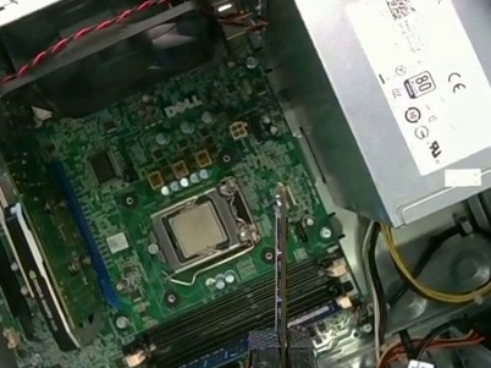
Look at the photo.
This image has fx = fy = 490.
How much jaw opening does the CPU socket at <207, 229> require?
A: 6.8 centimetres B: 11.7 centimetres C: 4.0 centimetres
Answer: A: 6.8 centimetres
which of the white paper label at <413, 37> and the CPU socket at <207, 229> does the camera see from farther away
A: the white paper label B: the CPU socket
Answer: B: the CPU socket
